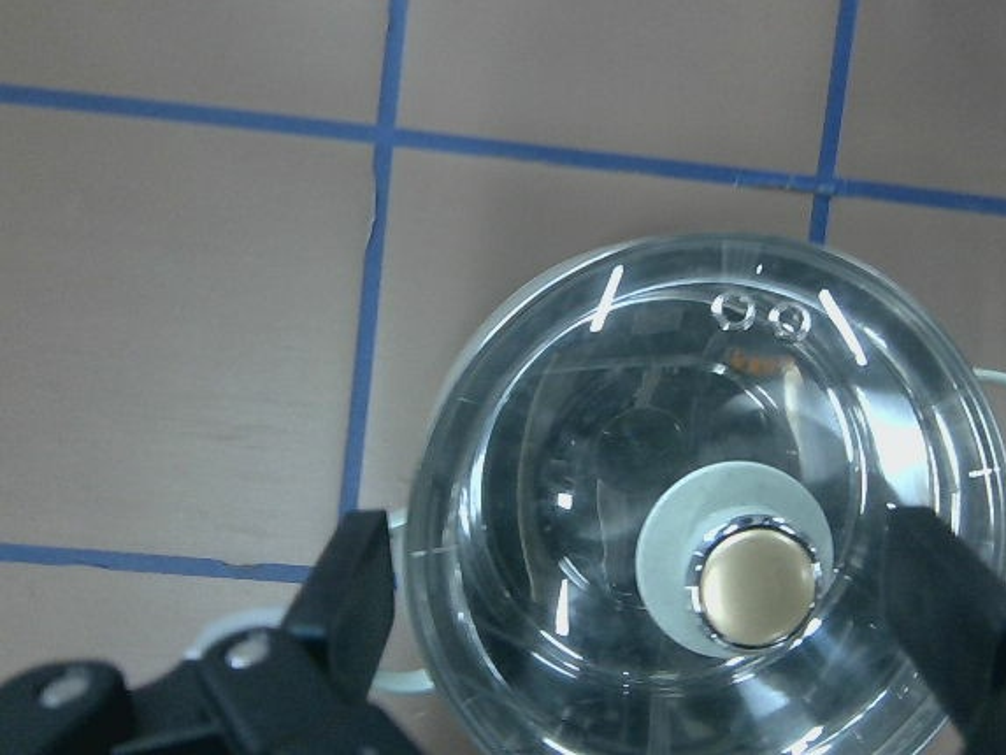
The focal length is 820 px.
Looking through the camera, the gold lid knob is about 0.262 metres away.
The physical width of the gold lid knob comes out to 0.039 metres.
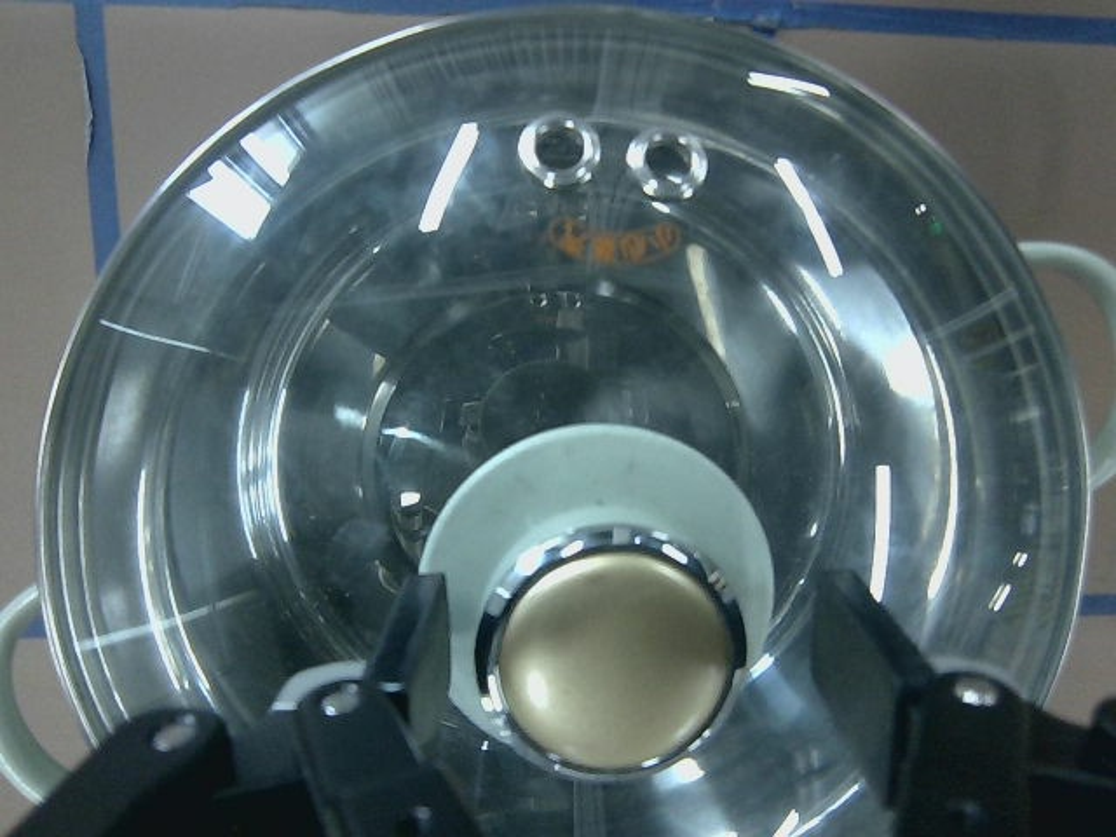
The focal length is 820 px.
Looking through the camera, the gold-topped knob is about 0.130 metres away.
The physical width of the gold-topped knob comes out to 0.038 metres.
